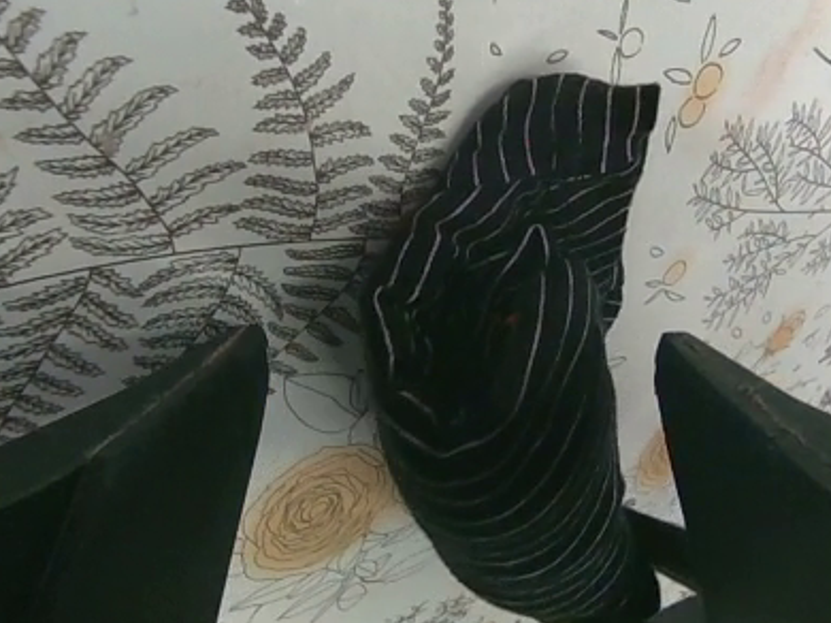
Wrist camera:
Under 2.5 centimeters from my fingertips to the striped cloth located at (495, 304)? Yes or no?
Yes.
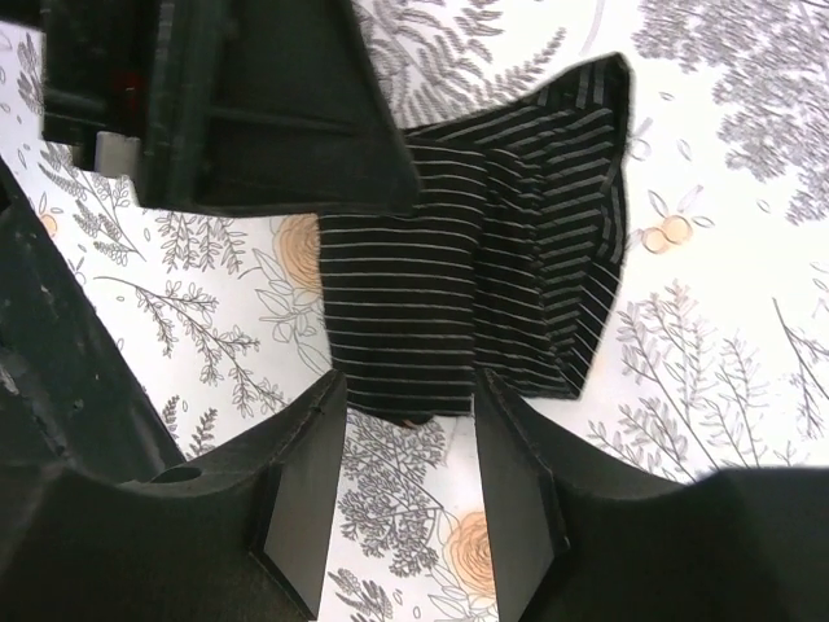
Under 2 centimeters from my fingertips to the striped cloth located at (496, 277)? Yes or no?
No.
